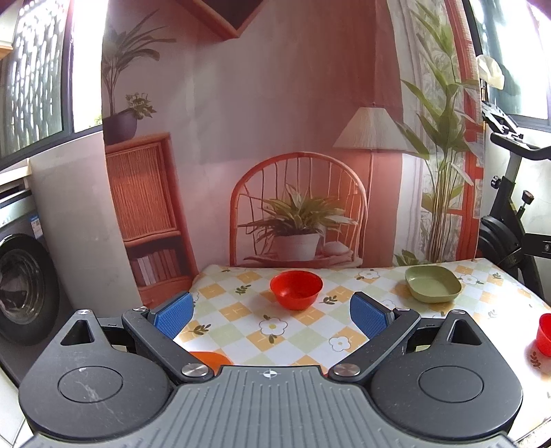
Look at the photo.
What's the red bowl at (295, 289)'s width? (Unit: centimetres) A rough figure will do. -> 11 centimetres
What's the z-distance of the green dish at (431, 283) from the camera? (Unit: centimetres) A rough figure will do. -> 58 centimetres
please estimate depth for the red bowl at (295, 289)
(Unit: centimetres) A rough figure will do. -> 61 centimetres
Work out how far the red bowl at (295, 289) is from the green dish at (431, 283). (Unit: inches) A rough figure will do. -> 14 inches
